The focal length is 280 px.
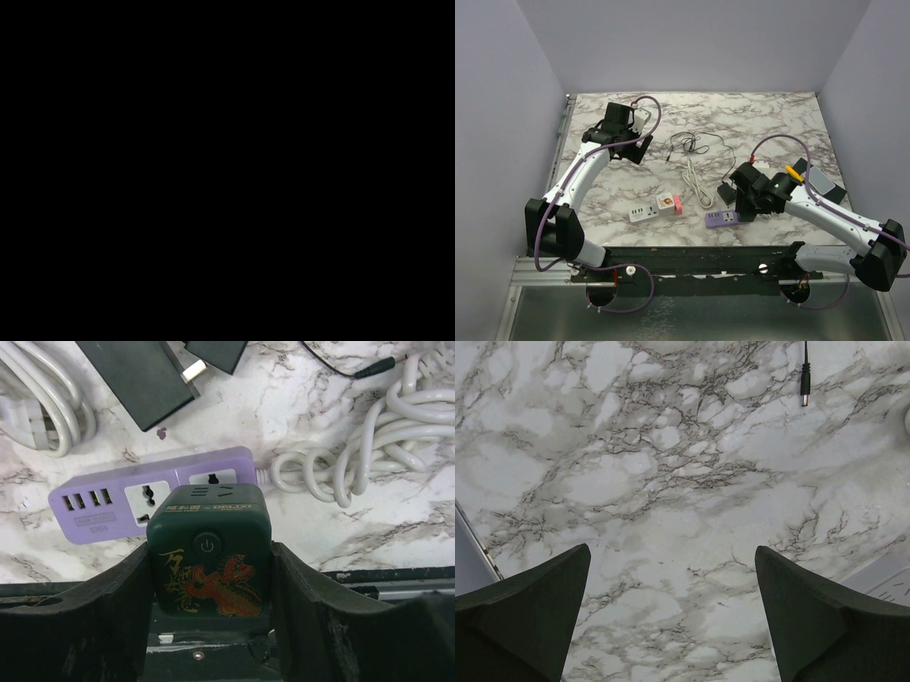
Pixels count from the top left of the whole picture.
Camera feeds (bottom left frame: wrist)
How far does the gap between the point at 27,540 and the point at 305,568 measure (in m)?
0.270

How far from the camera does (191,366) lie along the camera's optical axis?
18.0 cm

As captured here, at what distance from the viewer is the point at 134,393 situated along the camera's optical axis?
17.8cm

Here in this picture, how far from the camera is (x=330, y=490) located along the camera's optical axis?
21.5 cm

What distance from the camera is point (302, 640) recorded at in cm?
9.3

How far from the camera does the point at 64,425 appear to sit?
0.621 feet

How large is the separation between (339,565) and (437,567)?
97 millimetres

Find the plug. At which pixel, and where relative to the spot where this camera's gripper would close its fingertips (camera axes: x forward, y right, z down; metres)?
[209,547], offset (-0.029, -0.003, -0.005)

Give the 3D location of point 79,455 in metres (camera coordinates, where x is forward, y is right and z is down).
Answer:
(0.226, -0.122, -0.048)

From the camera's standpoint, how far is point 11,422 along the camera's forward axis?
17.9 cm

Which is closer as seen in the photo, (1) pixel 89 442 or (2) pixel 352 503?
(1) pixel 89 442

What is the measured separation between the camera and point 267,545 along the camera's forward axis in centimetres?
12.3

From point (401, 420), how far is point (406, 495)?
3.33 inches

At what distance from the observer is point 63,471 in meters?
0.232

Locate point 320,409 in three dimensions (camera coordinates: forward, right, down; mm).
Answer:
(211, 69, -79)

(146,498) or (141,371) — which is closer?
(141,371)

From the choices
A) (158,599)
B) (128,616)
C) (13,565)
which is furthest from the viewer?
(13,565)

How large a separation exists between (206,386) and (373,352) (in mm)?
120

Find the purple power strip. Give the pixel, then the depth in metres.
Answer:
(106, 503), 0.211 metres
